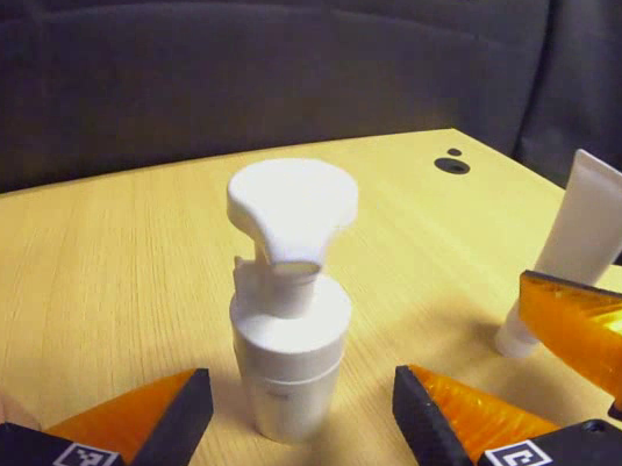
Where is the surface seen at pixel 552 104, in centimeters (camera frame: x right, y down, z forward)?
(53.3, -31.0, 65.4)

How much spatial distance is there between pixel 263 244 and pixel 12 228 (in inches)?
15.99

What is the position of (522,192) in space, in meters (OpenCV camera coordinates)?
(0.308, -0.062, 0.483)

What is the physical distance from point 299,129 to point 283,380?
434 mm

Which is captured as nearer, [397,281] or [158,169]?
[397,281]

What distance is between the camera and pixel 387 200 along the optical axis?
432 mm

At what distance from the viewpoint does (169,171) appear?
44.6cm

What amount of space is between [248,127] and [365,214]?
20.1cm

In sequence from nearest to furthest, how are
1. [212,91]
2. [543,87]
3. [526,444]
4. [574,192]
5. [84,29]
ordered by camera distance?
[526,444] → [574,192] → [84,29] → [212,91] → [543,87]

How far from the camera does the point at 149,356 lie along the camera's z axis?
9.35 inches

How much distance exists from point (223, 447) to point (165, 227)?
0.25 m

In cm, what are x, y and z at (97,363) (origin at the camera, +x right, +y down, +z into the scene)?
(-15.2, 10.9, 22.4)

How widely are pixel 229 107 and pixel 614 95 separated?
76.5 cm

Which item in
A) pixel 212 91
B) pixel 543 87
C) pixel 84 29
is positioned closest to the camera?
pixel 84 29

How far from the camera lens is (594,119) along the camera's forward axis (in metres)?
0.60

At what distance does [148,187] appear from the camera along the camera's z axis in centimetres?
41.4

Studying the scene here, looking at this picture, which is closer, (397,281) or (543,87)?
(397,281)

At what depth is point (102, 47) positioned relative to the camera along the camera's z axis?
1.008ft

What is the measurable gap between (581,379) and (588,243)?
15.0 centimetres

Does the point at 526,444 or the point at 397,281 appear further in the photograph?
the point at 397,281

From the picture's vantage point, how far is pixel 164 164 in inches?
18.02

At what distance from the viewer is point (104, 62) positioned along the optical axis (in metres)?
0.32

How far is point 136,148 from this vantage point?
1.370ft
